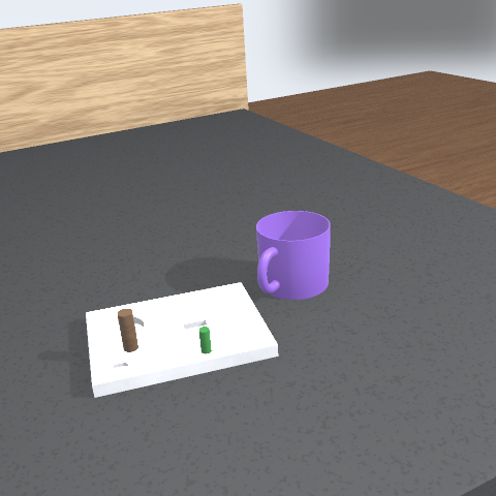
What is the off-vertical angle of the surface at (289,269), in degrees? 2 degrees
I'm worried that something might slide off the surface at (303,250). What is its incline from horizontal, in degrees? 89 degrees
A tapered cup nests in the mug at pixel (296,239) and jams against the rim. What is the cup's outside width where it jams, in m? 0.078 metres
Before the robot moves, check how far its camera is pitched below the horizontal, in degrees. 26 degrees
